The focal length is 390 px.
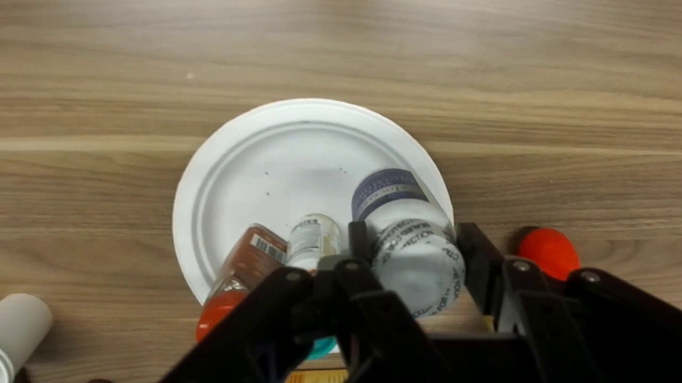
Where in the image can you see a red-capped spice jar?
(247, 257)

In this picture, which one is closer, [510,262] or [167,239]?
[510,262]

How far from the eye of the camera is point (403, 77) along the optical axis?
0.947 feet

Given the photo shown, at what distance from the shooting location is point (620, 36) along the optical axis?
0.930 feet

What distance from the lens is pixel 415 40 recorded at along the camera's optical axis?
28.1cm

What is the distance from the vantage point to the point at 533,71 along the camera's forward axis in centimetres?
29.0

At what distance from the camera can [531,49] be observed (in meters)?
0.285

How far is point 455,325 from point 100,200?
1.065ft

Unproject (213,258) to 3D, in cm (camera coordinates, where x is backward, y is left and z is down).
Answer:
(-32.2, 10.6, 5.3)

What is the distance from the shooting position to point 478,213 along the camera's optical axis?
32.7 centimetres

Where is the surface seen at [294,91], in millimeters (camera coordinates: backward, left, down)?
(-290, 35, -76)

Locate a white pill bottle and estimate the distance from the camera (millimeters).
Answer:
(399,214), 170 millimeters

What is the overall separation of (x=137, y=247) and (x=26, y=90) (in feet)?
0.458

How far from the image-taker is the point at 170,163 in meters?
0.303

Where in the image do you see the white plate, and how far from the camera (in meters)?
[304,108], 0.272 meters

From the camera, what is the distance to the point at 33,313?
1.065 feet

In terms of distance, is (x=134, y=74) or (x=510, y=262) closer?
(x=510, y=262)

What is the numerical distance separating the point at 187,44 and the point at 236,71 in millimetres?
37

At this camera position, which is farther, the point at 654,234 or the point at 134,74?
the point at 654,234

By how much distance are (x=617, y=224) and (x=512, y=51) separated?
17.8cm
